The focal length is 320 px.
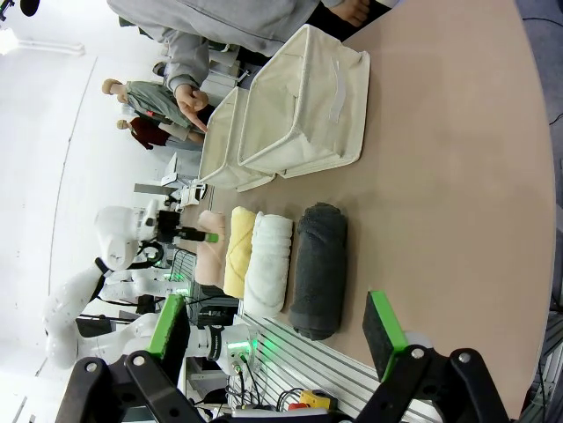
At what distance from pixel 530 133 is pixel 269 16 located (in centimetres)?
69.1

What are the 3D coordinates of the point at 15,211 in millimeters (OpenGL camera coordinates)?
(-4163, 101, -3727)

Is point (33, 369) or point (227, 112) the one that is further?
point (33, 369)

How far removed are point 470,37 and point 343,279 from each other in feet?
1.333

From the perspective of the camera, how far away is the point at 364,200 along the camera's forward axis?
1.611ft

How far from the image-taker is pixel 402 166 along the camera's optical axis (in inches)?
16.84

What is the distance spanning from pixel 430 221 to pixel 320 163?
253mm

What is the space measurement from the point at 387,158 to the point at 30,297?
5.366m

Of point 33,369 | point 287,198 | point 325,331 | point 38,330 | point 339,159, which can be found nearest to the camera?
point 325,331

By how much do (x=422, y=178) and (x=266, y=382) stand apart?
848 millimetres

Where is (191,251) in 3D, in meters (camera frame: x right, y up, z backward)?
(-0.705, -0.263, -2.395)

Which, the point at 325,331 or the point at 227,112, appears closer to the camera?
the point at 325,331

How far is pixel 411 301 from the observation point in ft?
1.235

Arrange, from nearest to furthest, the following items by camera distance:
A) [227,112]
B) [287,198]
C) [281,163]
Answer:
[281,163] < [287,198] < [227,112]

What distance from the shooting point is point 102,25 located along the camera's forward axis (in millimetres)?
3725

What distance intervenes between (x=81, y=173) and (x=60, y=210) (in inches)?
26.96

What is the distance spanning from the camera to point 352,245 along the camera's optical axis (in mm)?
499

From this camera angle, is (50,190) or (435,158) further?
(50,190)

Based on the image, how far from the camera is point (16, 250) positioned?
3.681 m

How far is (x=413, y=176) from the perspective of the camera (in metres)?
0.406

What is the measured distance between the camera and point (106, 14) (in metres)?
3.509

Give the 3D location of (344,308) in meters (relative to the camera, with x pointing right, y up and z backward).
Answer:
(0.099, -0.145, -0.488)

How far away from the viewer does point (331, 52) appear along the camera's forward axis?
49.6 cm
